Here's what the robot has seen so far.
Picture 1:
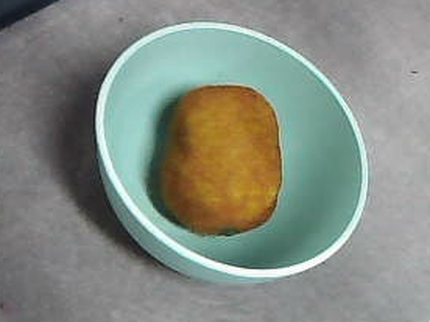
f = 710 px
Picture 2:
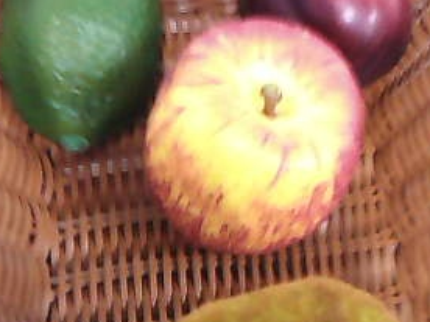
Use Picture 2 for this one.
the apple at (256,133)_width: 2.6 inches.
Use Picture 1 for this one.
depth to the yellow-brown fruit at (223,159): 12.0 inches.
